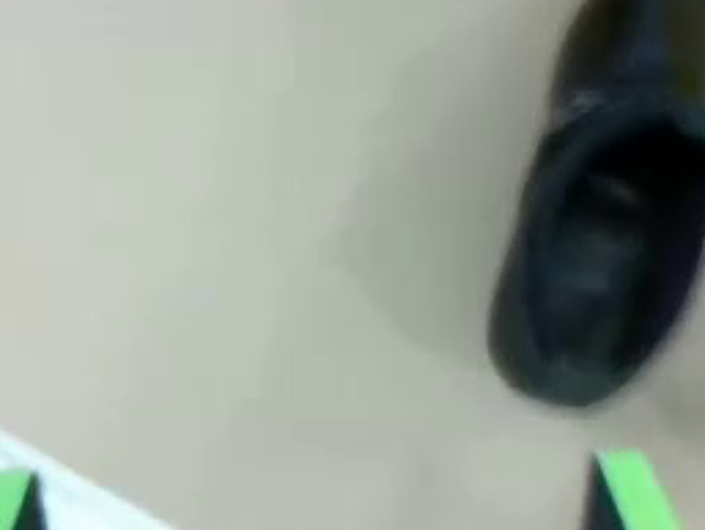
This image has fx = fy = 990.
If I'm looking through this camera, how far away is the spot at (560, 116) (cm)? Use a full sentence. Answer: The image puts the spot at (560, 116) at a depth of 39.5 cm.
Depth to the spot at (303, 383), please. [cm] Use a full sentence. Answer: Along the camera's viewing axis, the spot at (303, 383) is 46.3 cm out.
How much farther from the viewer is the spot at (506, 39) than the spot at (541, 347) (cm)? Use a full sentence. Answer: Subtracting the depth of the spot at (541, 347) from that of the spot at (506, 39) gives 9.4 cm.
distance from camera to the spot at (223, 369) (cm)? Use a full sentence. Answer: The distance from the camera to the spot at (223, 369) is 46.5 cm.
Can you tell how far the spot at (196, 130) is from the camera (cm)? Use a full sentence. Answer: The distance between the lens and the spot at (196, 130) is 47.1 cm.
Depth to the spot at (626, 314), please. [cm] Use a full sentence. Answer: In this image, the depth of the spot at (626, 314) is roughly 37.5 cm.
Give an estimate of the distance between the spot at (626, 314) and the spot at (223, 369). [cm] Use a full sentence. Answer: A straight line from the spot at (626, 314) to the spot at (223, 369) would be 19.1 cm long.
